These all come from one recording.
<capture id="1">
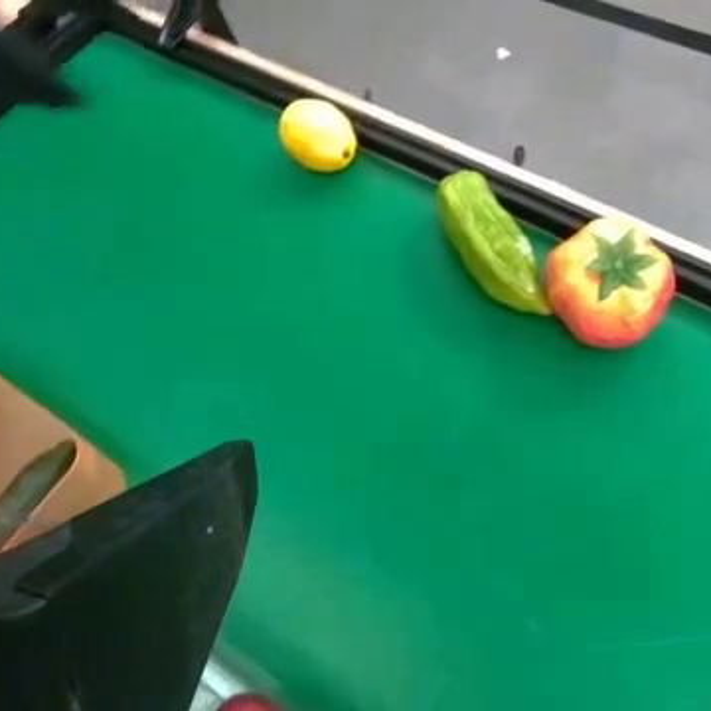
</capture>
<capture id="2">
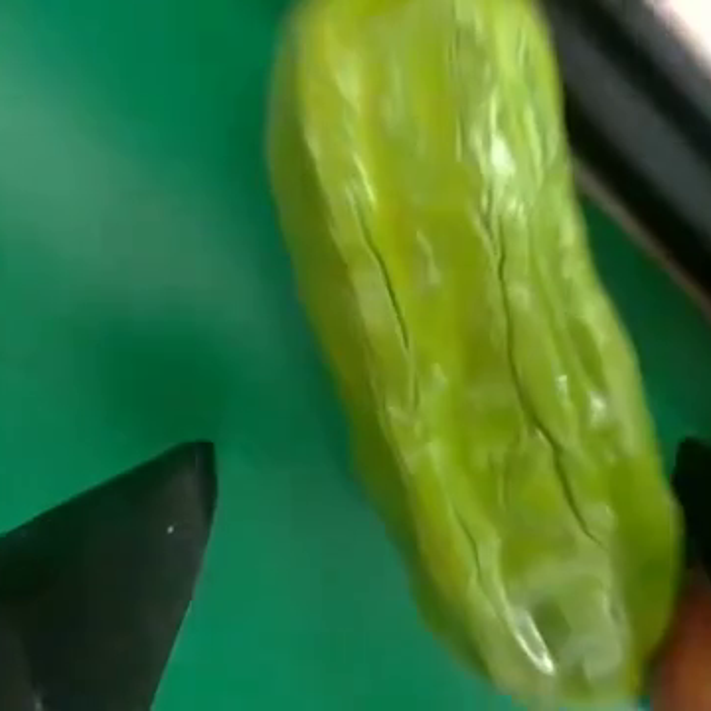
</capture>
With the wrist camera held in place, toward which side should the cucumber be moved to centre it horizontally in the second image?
left
